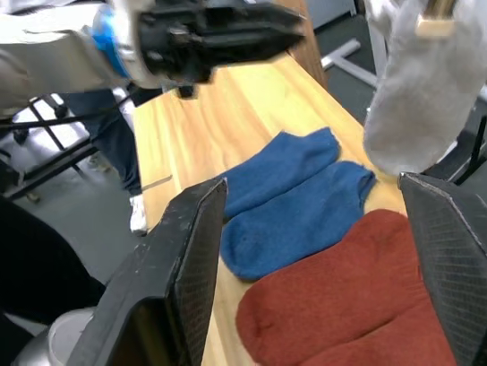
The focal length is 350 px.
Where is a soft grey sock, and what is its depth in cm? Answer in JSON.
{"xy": [432, 79], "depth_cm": 27.7}
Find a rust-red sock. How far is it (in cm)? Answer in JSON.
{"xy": [347, 290], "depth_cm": 29.2}
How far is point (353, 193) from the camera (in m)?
0.35
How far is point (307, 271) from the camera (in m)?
0.31
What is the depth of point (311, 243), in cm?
33.2
